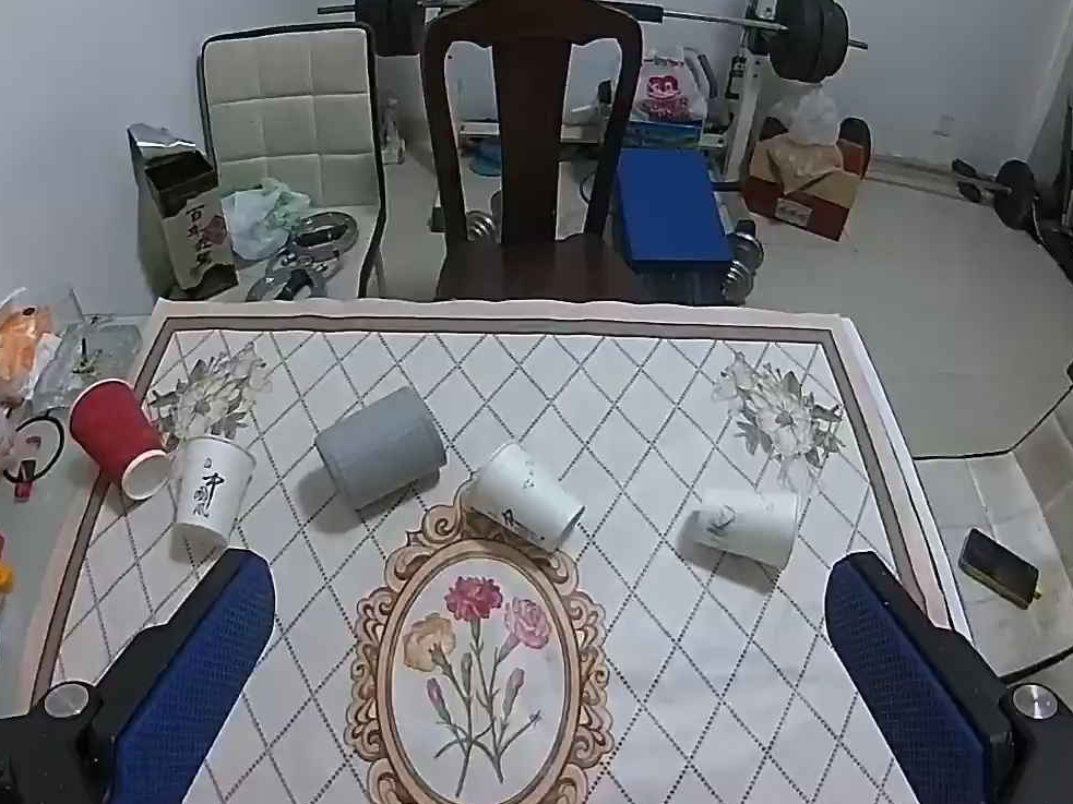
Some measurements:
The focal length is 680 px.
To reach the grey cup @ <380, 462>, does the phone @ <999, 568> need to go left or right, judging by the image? left
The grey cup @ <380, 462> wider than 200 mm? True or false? false
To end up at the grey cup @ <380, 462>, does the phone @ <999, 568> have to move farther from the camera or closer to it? closer
